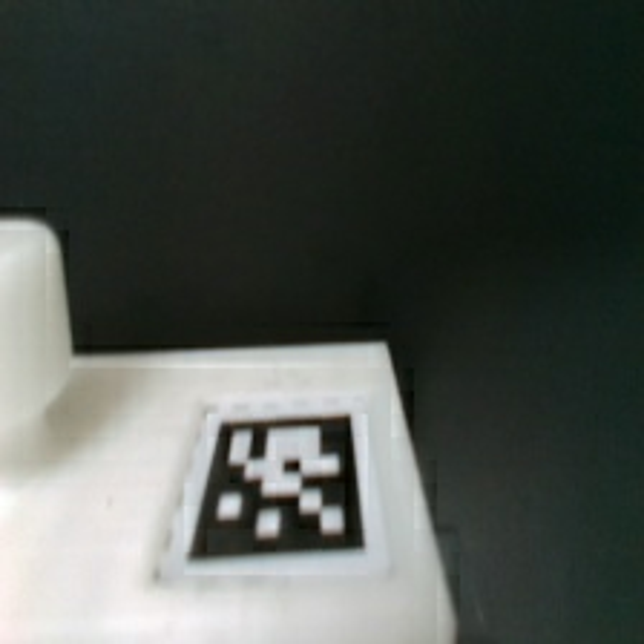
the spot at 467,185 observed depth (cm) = 10
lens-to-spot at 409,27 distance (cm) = 9
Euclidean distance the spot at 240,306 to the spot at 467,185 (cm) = 5
